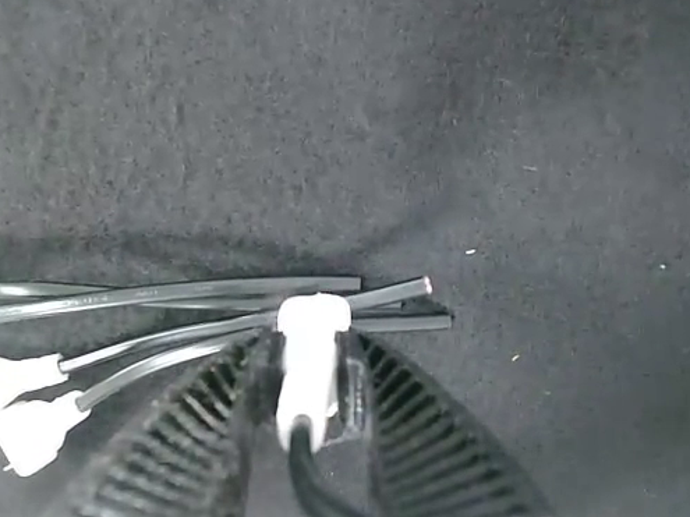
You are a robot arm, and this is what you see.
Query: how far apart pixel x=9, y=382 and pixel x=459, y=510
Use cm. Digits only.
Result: 17.7
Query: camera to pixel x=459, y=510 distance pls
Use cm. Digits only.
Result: 8.3
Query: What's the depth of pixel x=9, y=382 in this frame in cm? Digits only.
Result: 20.8
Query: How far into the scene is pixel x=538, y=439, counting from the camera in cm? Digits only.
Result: 20.7
